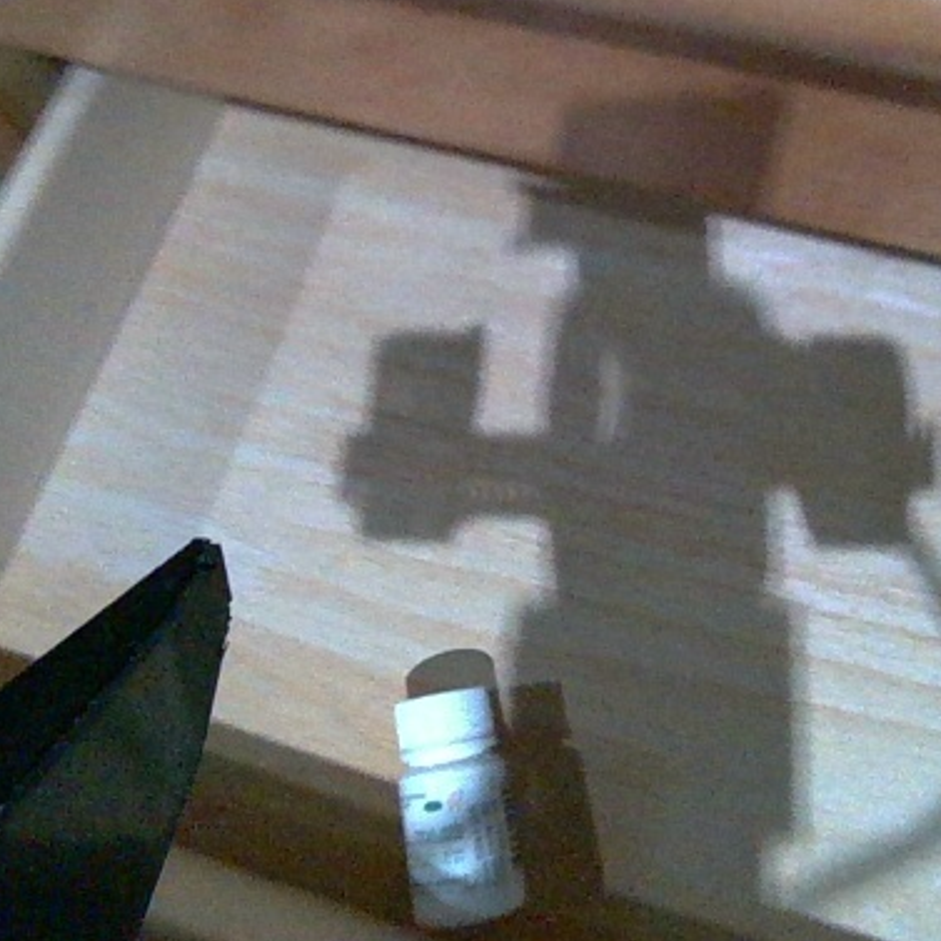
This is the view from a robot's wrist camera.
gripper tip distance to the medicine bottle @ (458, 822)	18.9cm.
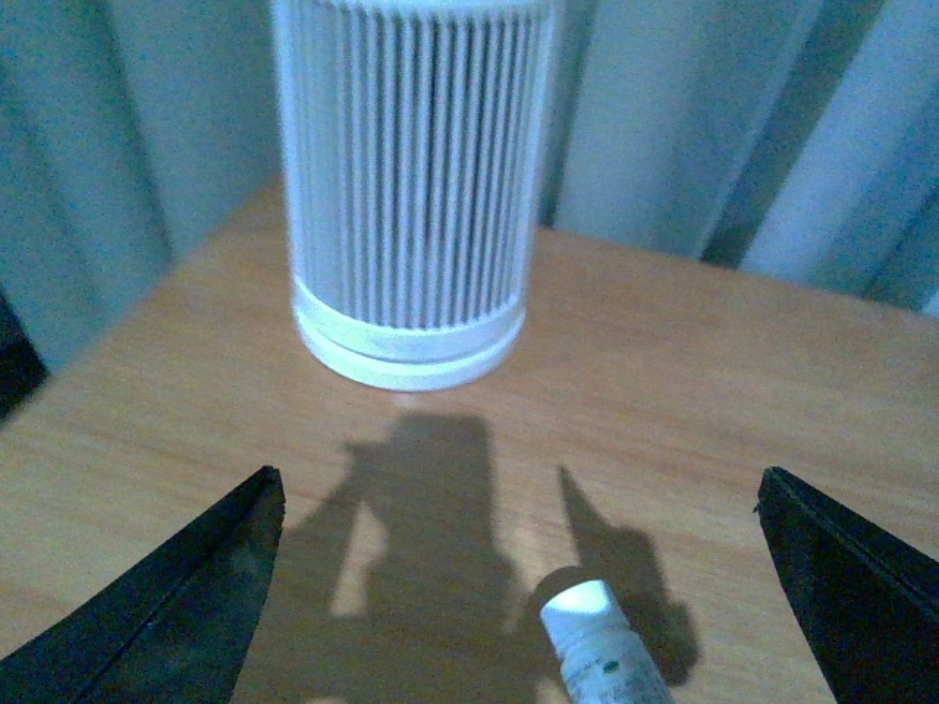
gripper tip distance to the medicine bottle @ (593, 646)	10.1cm.
